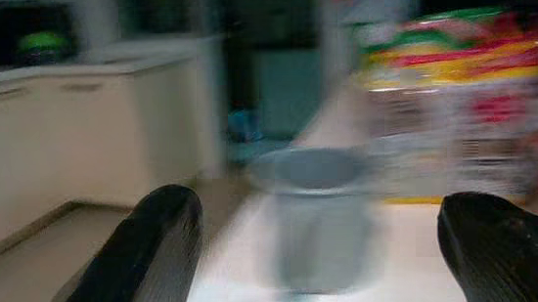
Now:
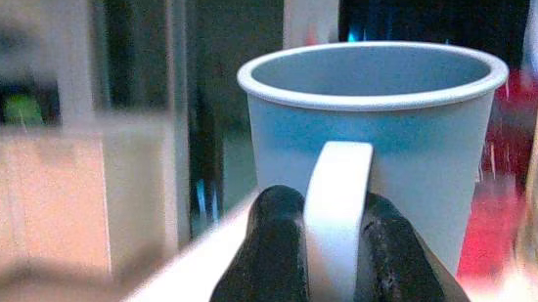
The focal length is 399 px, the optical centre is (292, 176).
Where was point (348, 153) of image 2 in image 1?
moved
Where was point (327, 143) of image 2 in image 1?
moved
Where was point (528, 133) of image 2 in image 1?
out of view
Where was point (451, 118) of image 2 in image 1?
moved
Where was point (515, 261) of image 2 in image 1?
out of view
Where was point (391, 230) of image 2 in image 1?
on the gripper
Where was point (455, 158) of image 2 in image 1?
moved
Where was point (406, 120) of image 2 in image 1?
moved
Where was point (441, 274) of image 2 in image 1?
on the gripper
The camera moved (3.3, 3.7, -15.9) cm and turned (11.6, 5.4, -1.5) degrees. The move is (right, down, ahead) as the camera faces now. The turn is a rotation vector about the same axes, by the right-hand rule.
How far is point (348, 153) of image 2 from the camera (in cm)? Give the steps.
In image 1: it moved, so can't triangulate
Depth ≈ 9.3 cm
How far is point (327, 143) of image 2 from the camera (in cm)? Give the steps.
In image 1: it moved, so can't triangulate
Depth ≈ 10.1 cm
